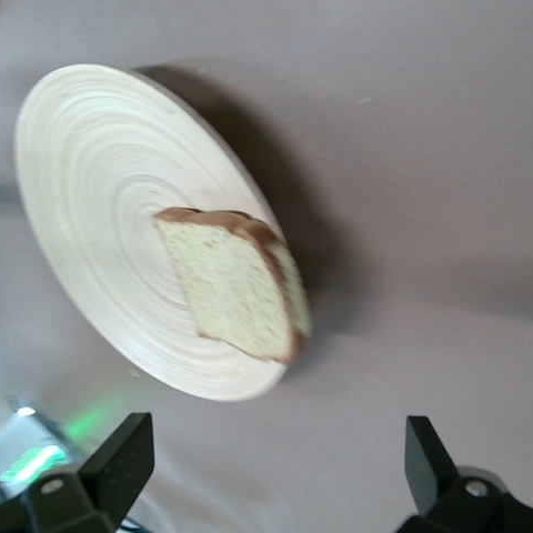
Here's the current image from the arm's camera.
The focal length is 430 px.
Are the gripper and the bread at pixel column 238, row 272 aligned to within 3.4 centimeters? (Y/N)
N

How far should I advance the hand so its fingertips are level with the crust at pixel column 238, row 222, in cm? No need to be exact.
10 centimeters

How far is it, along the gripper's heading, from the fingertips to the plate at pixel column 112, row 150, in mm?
175 millimeters

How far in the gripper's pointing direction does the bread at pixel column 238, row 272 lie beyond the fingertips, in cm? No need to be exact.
11 centimeters

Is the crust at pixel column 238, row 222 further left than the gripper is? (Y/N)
Y

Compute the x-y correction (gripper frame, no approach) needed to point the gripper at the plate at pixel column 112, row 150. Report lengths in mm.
left by 137 millimeters; up by 129 millimeters

